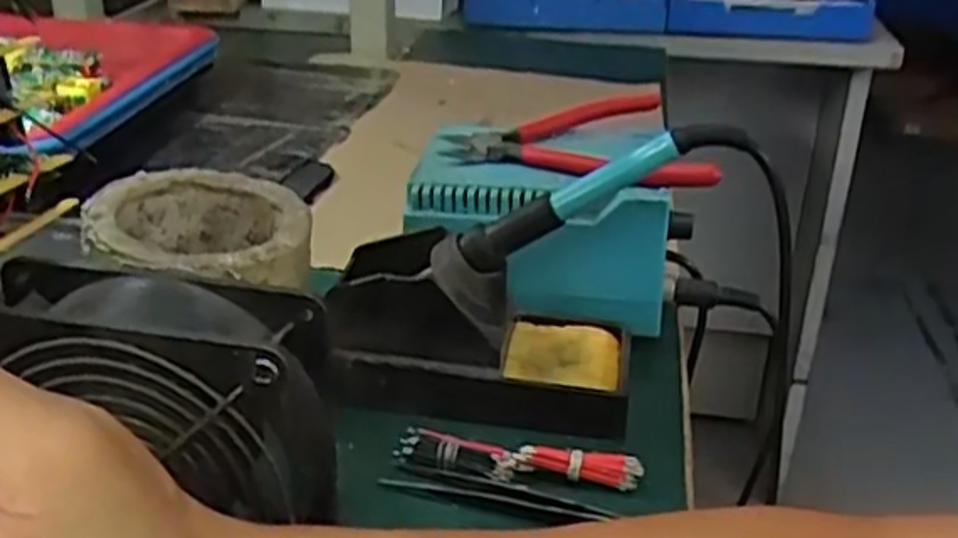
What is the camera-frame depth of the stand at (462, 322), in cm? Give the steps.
Edge pixels: (333, 350), (626, 388)
True span parallel to the image plane ≈ 14.5 cm
Span in pixels = √((626 - 333)² + (388 - 350)²) = 295 px
Focal length ≈ 950 px
Distance from the camera = focal length · true span / span in pixels = 950 · 14.5 / 295 = 46.7 cm
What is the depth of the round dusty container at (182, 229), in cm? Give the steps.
Edge pixels: (82, 204), (311, 238)
True span parallel to the image plane ≈ 10.8 cm
Span in pixels = √((311 - 82)² + (238 - 204)²) = 232 px
Distance from the camera = focal length · true span / span in pixels = 950 · 10.8 / 232 = 44.2 cm
